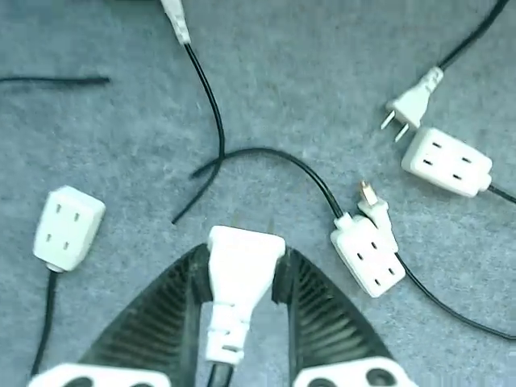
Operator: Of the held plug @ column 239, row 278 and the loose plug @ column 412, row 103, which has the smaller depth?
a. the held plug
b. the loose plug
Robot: a
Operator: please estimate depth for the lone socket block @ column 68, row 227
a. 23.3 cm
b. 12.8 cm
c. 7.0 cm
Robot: a
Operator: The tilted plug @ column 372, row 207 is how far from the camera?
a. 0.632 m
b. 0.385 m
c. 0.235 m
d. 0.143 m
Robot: c
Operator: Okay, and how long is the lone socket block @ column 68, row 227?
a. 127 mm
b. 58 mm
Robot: b
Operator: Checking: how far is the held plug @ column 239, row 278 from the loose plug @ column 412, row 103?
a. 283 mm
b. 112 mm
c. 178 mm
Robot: c
